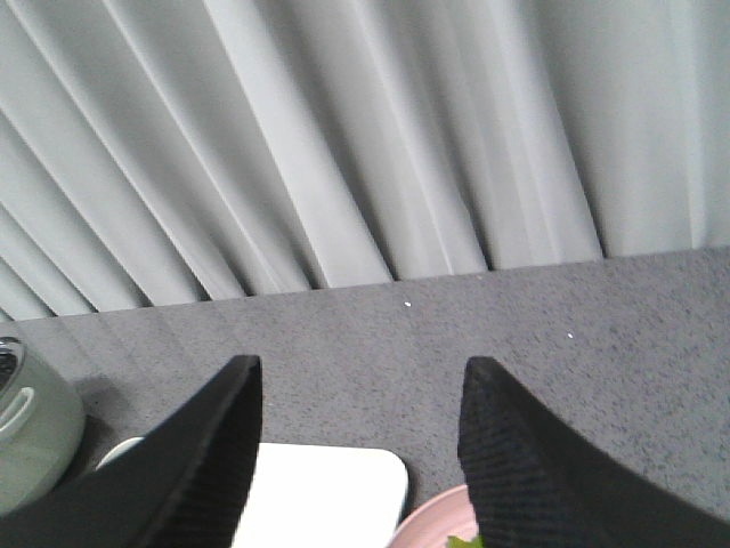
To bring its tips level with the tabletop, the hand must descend 32.9cm.
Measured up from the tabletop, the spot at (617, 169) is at 11.7cm.
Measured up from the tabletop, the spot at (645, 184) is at 9.6cm.
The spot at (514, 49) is 26.6cm above the tabletop.
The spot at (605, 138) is 15.4cm above the tabletop.
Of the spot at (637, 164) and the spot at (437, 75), the spot at (637, 164) is lower.
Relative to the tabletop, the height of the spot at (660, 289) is 0.0cm.
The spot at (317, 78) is 29.0cm above the tabletop.
